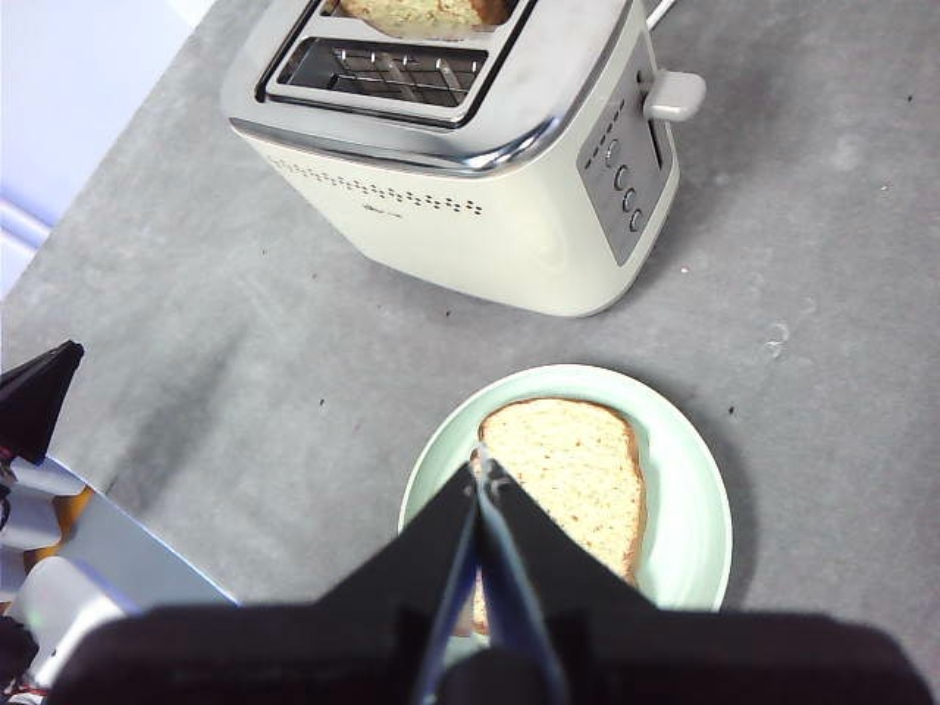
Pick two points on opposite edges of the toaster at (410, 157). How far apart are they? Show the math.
Actual span ≈ 26.0 cm
Edges: (263, 157), (674, 157)
Span in pixels = 674 - 263 = 411 px
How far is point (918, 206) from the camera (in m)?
0.40
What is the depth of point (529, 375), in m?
0.44
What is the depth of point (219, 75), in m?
0.77
